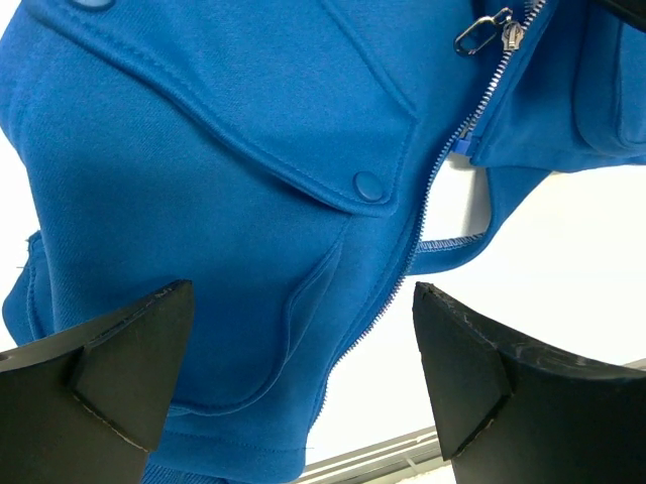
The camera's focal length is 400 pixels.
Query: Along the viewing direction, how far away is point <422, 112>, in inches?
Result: around 8.3in
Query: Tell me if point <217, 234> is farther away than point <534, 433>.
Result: yes
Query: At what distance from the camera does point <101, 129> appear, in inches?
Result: around 5.0in
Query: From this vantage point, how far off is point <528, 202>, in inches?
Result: around 10.7in
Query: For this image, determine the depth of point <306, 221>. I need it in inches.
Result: around 7.2in
